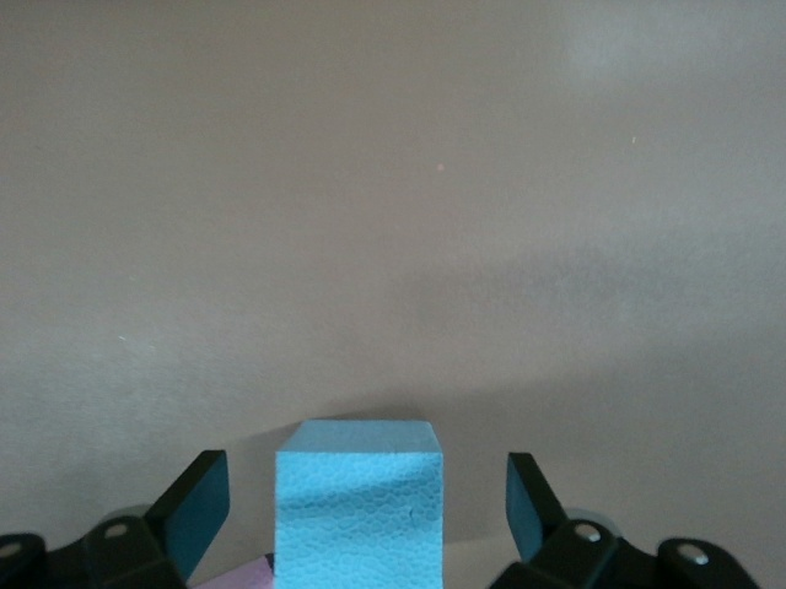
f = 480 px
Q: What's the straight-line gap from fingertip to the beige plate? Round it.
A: I don't see the beige plate anywhere in the frame.
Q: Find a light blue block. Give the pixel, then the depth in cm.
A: x=357, y=501, 17cm
